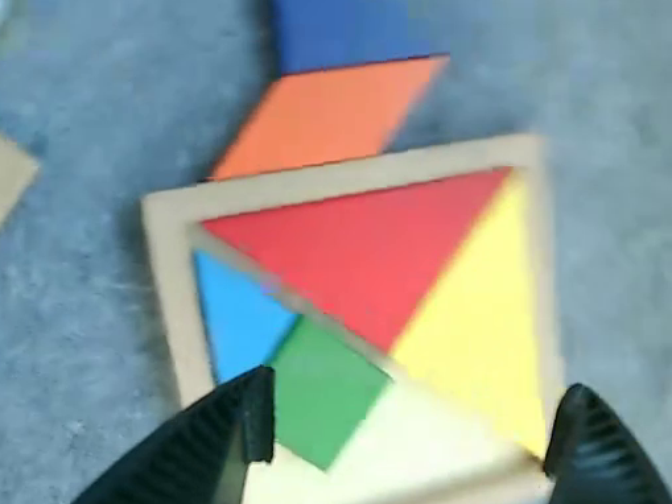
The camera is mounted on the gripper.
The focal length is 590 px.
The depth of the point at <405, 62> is 17.5 centimetres.
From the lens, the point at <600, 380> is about 21.3 centimetres away.
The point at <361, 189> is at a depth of 17.4 centimetres.
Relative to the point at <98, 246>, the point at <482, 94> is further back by 2.7 centimetres.
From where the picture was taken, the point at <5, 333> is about 15.8 centimetres away.
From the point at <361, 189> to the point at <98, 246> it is 7.5 centimetres.
